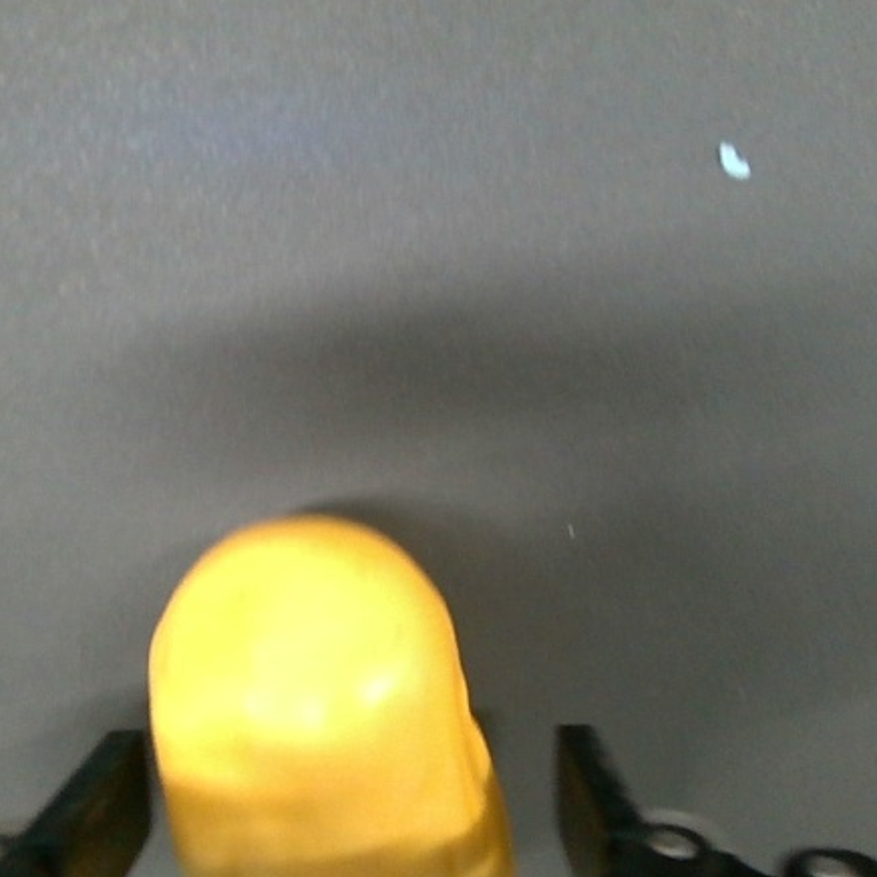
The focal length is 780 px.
Which way, up or down in its own camera frame, should the end effector shift to point directly at the potato at column 328, row 735?
Answer:
Up.
Estimate depth: the potato at column 328, row 735.
Answer:
10.8 centimetres.
